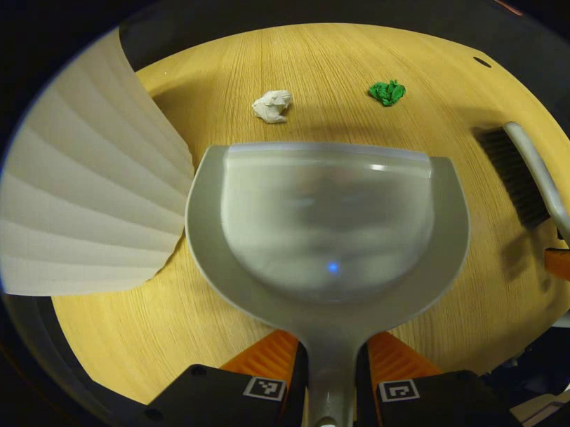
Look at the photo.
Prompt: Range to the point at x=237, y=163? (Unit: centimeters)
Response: 18.2 cm

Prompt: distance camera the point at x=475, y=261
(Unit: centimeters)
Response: 15.2 cm

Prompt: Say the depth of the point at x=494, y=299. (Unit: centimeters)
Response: 13.5 cm

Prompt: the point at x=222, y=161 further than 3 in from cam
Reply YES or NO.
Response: YES

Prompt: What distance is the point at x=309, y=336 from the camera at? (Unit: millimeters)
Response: 104 mm

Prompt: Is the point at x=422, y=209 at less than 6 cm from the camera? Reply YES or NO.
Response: NO

